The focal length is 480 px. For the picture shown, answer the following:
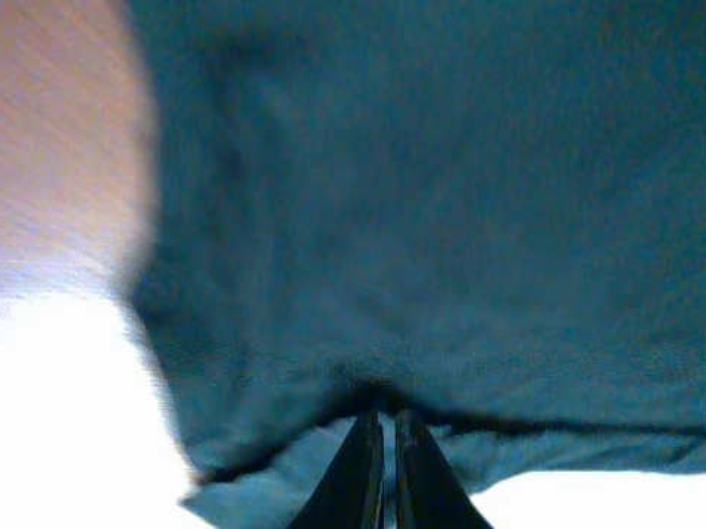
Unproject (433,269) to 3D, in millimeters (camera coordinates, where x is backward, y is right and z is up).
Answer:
(-216, 37, -2)

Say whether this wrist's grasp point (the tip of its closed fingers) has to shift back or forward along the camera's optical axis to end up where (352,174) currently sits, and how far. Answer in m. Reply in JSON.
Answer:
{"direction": "forward", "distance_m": 0.105}

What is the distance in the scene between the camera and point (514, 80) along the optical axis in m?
0.189

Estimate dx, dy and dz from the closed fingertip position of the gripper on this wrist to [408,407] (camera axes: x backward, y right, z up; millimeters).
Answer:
(-148, 21, -39)

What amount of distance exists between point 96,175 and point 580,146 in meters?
0.199

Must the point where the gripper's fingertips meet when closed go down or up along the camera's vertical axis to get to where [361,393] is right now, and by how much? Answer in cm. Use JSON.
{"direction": "down", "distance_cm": 3.0}

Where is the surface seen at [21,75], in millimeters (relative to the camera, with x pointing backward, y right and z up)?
(-181, -119, 68)

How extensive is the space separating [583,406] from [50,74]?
0.932ft

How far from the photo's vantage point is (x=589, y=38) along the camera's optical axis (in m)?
0.184

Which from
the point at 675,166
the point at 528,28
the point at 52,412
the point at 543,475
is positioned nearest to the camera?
the point at 528,28

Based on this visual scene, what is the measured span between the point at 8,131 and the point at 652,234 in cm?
27.4

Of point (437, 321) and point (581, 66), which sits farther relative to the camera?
point (437, 321)

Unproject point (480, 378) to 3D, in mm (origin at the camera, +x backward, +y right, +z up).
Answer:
(-239, 65, -58)

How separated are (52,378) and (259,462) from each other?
0.338 feet

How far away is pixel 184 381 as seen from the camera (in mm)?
230

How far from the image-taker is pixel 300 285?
0.709 ft

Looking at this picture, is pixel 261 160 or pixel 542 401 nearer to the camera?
pixel 261 160

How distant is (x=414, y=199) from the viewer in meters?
0.204

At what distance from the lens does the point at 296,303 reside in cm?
21.9

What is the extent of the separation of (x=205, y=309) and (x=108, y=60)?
104 millimetres

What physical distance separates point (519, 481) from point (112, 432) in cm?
21.7

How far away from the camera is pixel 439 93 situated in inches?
7.47

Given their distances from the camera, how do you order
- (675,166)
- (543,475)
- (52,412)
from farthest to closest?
1. (543,475)
2. (52,412)
3. (675,166)

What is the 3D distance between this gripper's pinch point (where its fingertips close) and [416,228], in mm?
127

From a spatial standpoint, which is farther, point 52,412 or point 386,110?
point 52,412

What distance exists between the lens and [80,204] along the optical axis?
7.81 inches

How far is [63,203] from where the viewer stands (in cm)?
19.8
